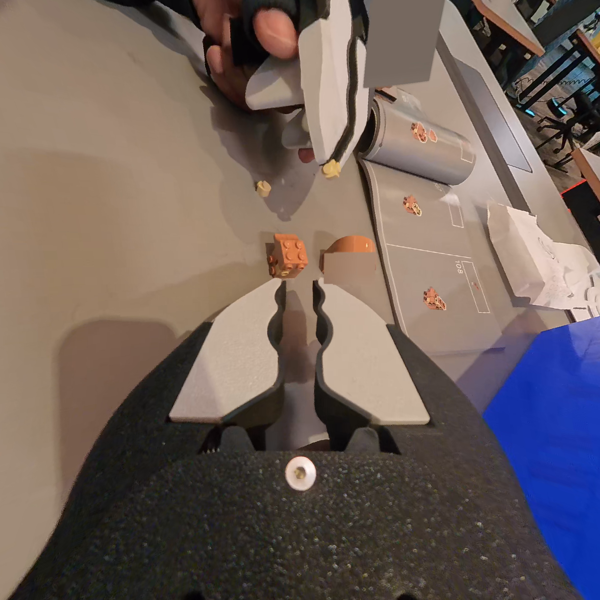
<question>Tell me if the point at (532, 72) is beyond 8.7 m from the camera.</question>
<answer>no</answer>
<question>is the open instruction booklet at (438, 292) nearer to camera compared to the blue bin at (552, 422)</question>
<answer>no</answer>
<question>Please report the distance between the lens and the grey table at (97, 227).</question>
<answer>approximately 13.6 cm</answer>
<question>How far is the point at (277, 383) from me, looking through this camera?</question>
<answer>approximately 7.2 cm</answer>
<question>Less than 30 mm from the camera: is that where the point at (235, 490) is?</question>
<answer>no</answer>
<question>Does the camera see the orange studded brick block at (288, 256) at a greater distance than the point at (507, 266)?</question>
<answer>no</answer>
